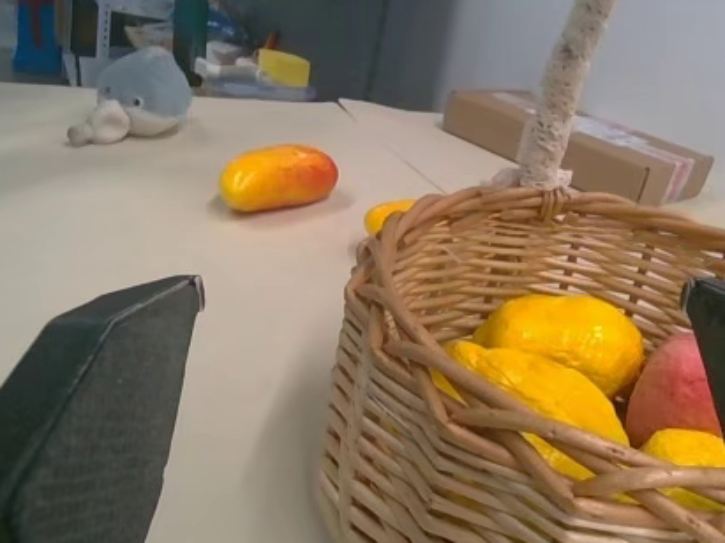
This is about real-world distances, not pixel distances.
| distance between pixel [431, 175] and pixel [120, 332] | 605mm. |
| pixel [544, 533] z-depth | 167mm. |
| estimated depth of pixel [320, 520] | 258mm. |
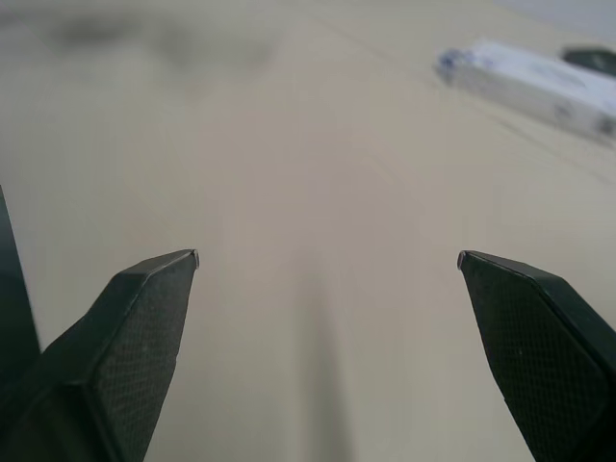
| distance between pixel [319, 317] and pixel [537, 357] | 135mm. |
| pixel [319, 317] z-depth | 197mm. |
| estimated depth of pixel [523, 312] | 72mm. |
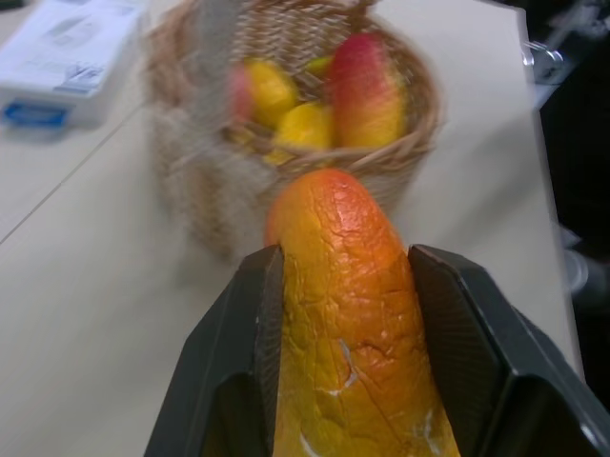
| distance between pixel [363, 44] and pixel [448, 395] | 256mm. |
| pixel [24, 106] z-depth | 296mm. |
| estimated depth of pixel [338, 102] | 262mm. |
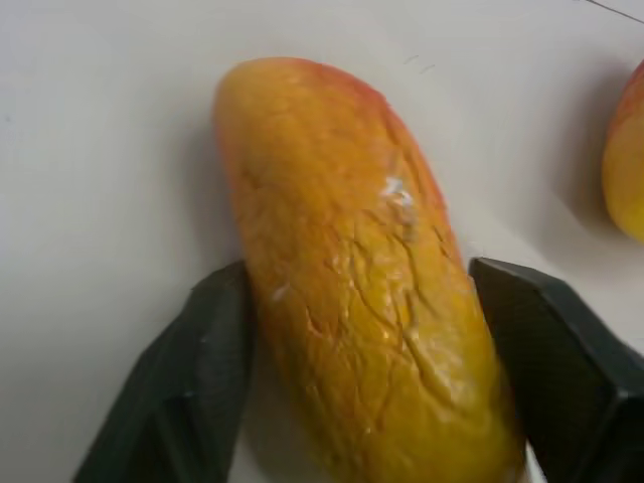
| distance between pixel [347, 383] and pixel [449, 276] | 25mm. |
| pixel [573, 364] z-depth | 61mm. |
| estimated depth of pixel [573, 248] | 125mm. |
